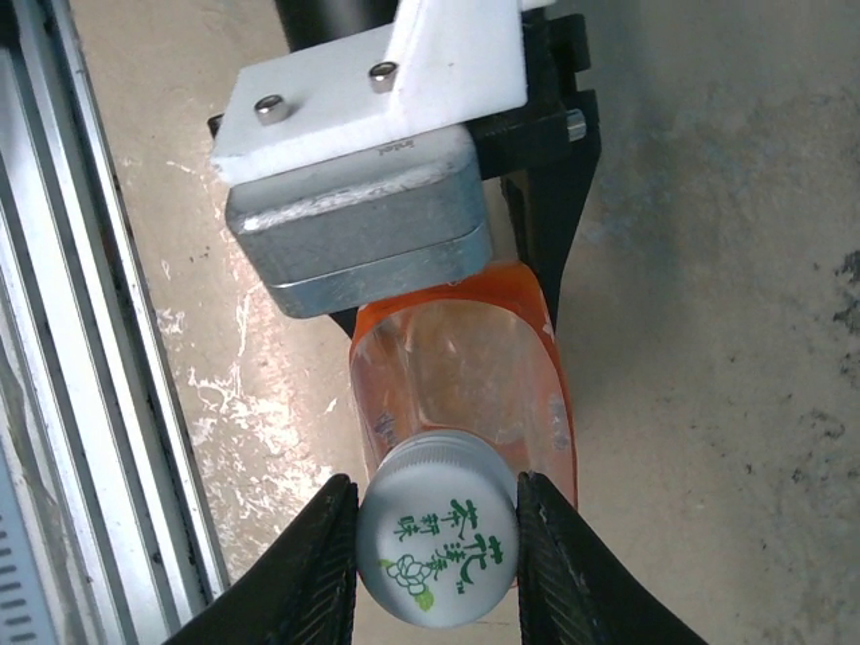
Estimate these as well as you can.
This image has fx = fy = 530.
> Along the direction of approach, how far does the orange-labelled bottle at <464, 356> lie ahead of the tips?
Looking down the gripper's axis, the fingertips are behind the orange-labelled bottle at <464, 356> by 6.3 cm.
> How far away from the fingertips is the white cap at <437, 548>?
Right now, the white cap at <437, 548> is 0.8 cm from the gripper tips.
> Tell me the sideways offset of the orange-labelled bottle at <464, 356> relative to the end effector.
Measured sideways from the fingers, the position of the orange-labelled bottle at <464, 356> is 0.8 cm right.
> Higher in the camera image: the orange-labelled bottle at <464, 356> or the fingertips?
In the camera image, the orange-labelled bottle at <464, 356> appears higher than the fingertips.
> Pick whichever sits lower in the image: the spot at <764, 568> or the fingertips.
The spot at <764, 568> is lower in the image.
